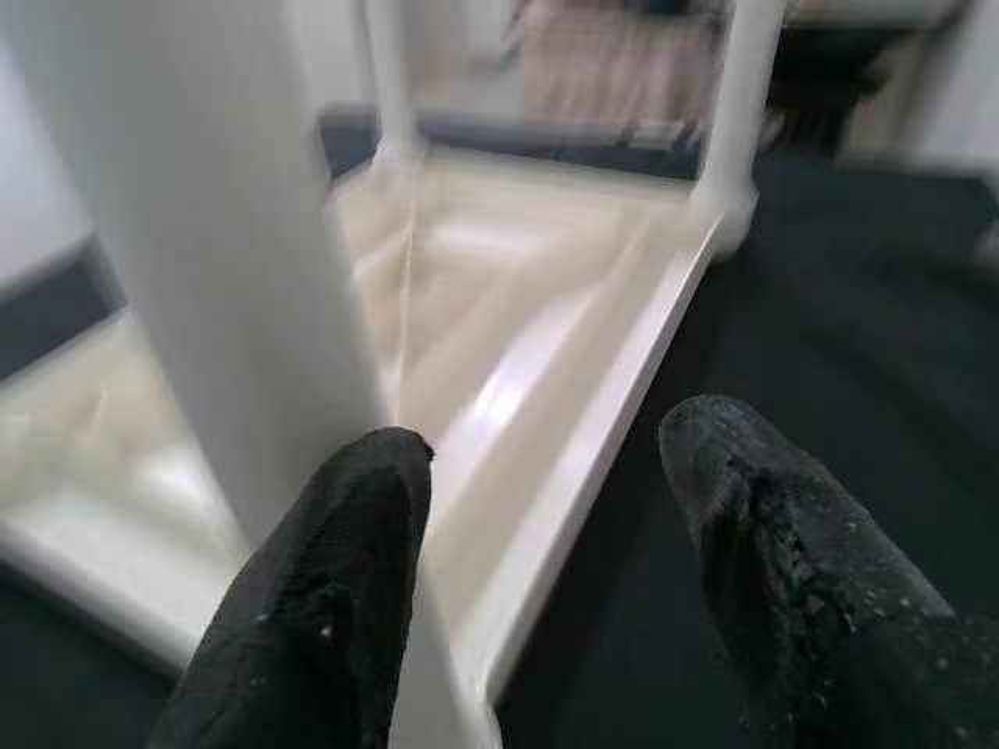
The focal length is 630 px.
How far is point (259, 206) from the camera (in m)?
0.08
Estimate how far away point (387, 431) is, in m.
0.09
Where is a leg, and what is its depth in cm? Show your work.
Location: (205, 250)
Opposite edges: (118, 277), (324, 180)
Apparent size = √((324 − 118)² + (277 − 180)²) = 228 px
True size ≈ 3.0 cm
Depth = focal length × true size / apparent size = 630 × 3.0 / 228 = 8.3 cm
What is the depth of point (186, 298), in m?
0.08
